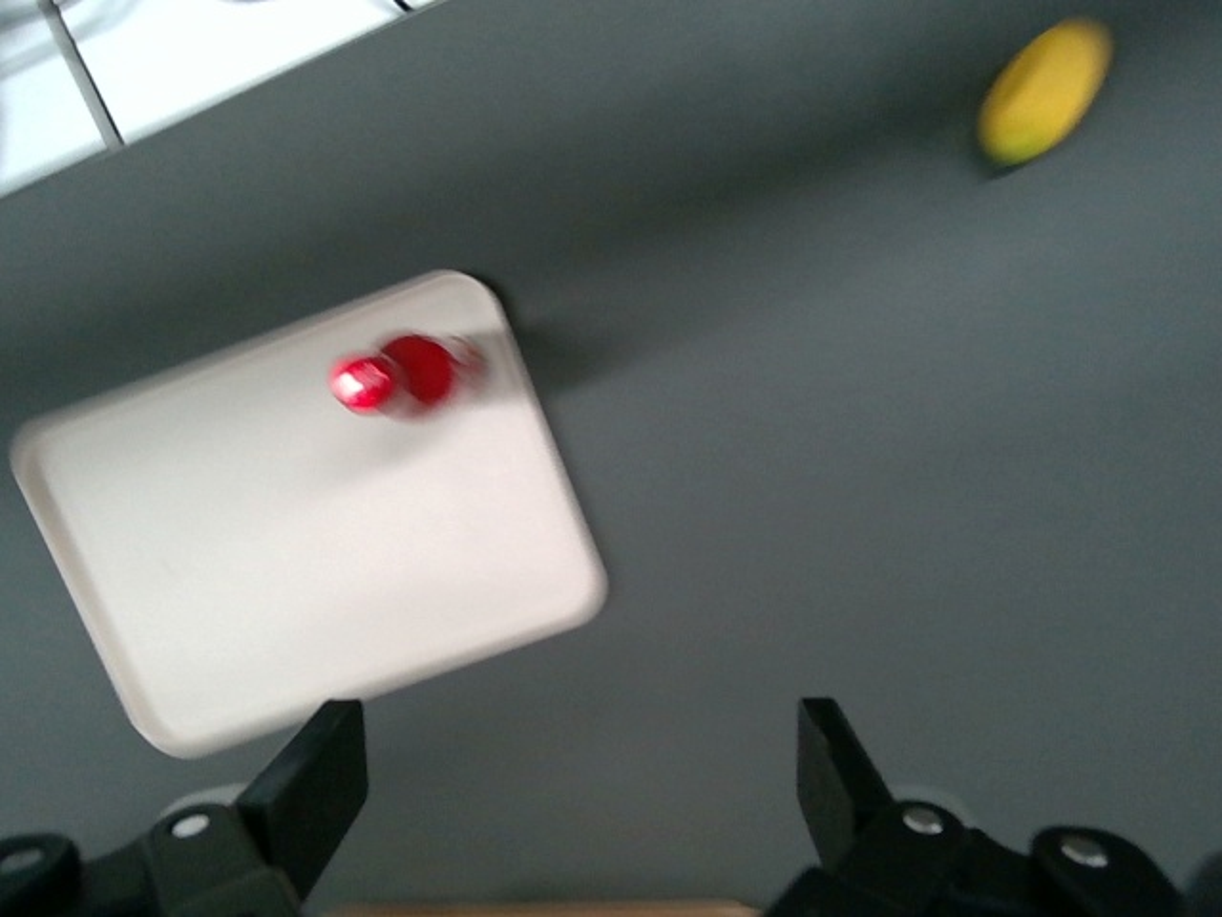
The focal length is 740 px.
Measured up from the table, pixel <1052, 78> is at 2.2 inches.
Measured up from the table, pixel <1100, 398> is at 0.0 inches.
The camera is 21.0 inches above the table.
